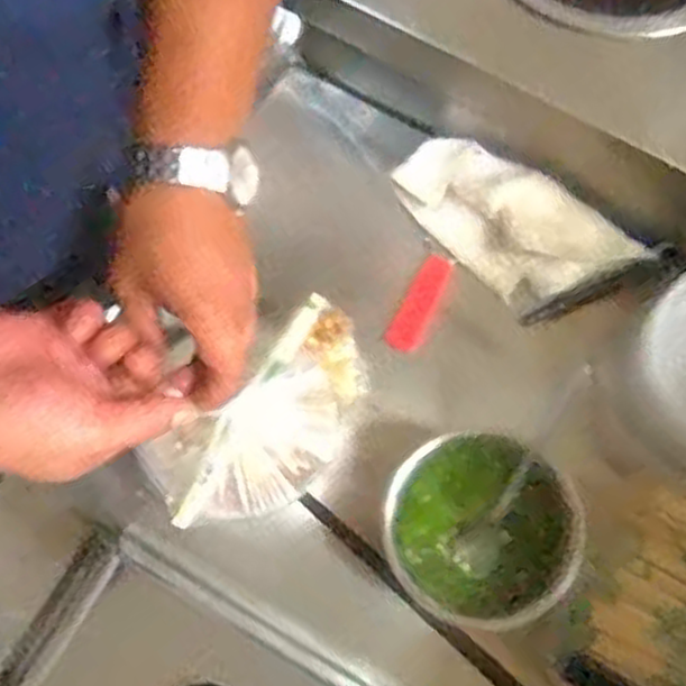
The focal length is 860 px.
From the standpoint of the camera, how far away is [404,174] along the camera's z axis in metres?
0.725

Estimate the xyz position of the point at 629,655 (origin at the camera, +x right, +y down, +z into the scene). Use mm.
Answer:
(193, 210, 569)

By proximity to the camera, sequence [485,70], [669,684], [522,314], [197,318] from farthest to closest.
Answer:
[522,314] > [485,70] > [669,684] > [197,318]

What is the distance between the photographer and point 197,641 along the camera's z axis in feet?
2.131

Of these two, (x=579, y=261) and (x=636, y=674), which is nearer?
(x=636, y=674)

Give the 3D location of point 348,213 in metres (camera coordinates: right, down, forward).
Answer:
(0.005, -0.109, 0.737)

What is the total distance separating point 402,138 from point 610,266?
205mm

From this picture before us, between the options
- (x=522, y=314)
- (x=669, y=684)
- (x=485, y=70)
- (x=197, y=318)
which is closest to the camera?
(x=197, y=318)

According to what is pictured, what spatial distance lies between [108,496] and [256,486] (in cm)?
14.2

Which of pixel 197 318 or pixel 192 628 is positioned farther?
pixel 192 628

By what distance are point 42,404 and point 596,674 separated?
0.395m

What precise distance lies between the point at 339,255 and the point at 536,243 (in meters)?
0.165

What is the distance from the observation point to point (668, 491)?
60.8cm

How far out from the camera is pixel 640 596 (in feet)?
1.921

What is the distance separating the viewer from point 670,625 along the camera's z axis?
57.9 cm

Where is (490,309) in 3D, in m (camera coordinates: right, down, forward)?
(0.120, -0.027, 0.702)

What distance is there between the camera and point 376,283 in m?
0.716

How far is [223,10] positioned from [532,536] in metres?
0.394

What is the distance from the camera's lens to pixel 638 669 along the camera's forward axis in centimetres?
56.5

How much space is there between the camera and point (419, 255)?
71.3 centimetres

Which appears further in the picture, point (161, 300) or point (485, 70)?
point (485, 70)

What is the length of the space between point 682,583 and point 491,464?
15.5 cm

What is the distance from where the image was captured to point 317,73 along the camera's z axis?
30.03 inches
